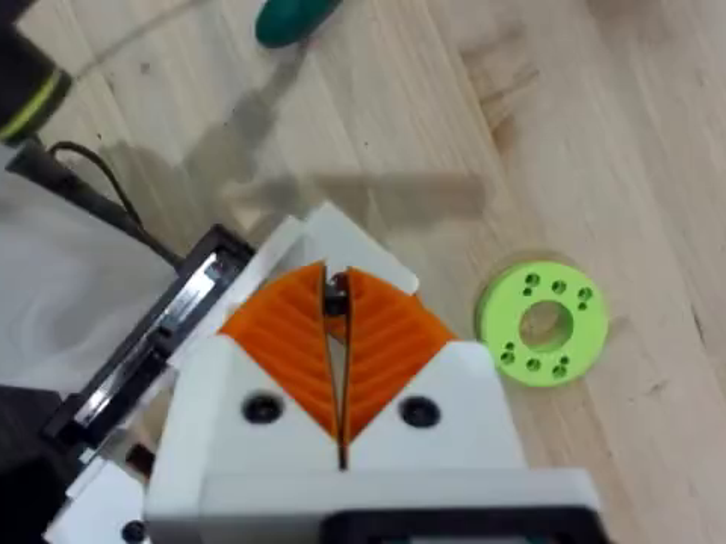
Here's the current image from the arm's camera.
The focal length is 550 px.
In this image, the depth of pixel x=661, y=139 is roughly 398 mm.
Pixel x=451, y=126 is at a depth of 384 mm.
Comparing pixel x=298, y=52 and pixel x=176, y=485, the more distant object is pixel x=298, y=52.
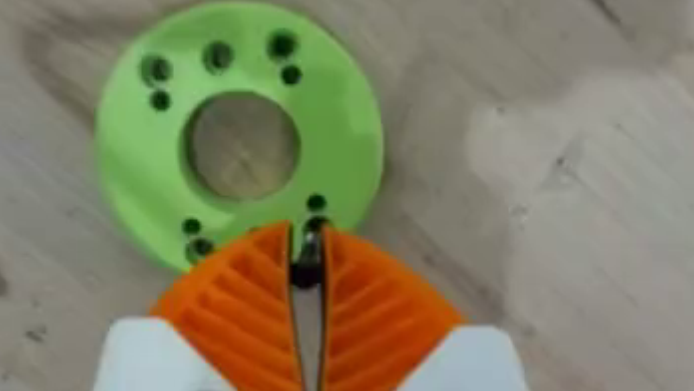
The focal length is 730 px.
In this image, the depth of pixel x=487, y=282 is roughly 259 mm.
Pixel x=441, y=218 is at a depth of 253 mm.
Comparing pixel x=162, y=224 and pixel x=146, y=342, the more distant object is pixel x=162, y=224.
